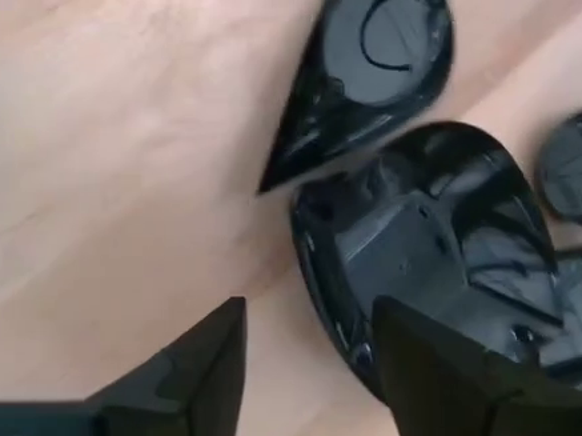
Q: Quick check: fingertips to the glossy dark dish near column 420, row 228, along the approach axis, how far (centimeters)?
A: roughly 2.8 centimeters
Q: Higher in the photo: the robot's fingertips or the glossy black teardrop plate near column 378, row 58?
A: the glossy black teardrop plate near column 378, row 58
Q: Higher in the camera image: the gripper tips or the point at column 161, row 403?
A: the gripper tips
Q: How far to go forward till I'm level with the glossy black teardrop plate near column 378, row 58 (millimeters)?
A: roughly 47 millimeters
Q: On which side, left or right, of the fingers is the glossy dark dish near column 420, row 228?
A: right
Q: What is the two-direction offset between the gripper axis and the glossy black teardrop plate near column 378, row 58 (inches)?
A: right by 0.9 inches; up by 2.5 inches
